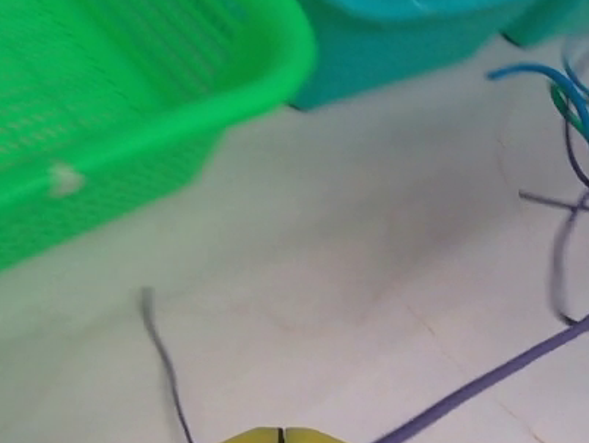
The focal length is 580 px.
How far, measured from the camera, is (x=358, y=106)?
406mm

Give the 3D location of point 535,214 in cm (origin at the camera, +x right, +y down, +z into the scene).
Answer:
(16.3, -0.4, 39.5)

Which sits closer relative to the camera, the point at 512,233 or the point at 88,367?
the point at 88,367

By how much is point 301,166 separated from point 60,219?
0.160 m

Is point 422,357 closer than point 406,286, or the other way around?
point 422,357

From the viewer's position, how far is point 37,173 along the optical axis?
0.171 metres

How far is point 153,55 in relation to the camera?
0.334 meters

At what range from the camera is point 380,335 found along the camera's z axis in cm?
29.7

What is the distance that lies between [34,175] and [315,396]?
160 mm

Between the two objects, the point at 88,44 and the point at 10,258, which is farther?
the point at 88,44

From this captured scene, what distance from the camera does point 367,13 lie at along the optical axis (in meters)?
0.281

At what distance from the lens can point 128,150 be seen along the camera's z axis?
0.190 meters

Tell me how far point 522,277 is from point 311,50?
195mm

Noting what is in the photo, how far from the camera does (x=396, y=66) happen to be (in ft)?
1.284

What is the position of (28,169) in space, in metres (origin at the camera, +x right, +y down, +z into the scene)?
(-0.080, -0.016, 0.171)

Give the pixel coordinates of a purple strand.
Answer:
(507, 368)

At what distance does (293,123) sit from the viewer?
374mm

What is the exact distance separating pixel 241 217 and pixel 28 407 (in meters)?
0.142
